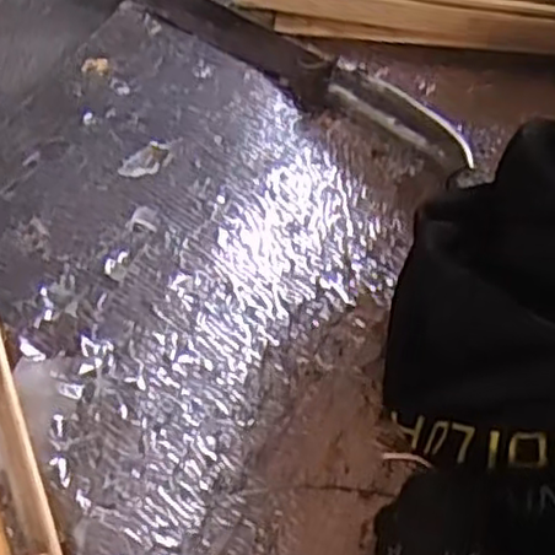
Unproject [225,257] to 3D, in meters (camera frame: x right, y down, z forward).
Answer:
(-0.033, -0.013, 0.558)

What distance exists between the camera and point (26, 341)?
512 mm

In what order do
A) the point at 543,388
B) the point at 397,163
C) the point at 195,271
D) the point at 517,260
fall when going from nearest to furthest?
1. the point at 543,388
2. the point at 517,260
3. the point at 195,271
4. the point at 397,163

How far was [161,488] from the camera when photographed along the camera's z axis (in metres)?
0.485

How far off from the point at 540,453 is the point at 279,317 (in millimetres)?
182

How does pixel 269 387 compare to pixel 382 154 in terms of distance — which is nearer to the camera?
pixel 269 387

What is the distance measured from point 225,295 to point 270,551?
0.160 metres

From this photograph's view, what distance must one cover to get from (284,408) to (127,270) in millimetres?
129

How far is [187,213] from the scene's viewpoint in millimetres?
570

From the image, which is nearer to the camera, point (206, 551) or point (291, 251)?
point (206, 551)

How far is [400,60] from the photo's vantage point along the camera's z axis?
67.7 centimetres

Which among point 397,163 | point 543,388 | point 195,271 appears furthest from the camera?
point 397,163

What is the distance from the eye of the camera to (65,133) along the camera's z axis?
1.989 ft

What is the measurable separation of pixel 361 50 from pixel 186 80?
0.474 feet

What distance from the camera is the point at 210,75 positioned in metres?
0.630

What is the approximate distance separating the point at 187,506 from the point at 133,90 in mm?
301

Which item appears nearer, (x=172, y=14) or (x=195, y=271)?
(x=195, y=271)

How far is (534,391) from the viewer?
439 mm

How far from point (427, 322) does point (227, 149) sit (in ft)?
0.666

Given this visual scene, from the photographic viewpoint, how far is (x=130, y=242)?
55.4cm

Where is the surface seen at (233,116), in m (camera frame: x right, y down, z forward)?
(-0.031, -0.114, 0.615)

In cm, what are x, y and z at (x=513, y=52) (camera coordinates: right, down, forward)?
(18.3, -17.4, 66.9)

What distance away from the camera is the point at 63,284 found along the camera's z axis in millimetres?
536
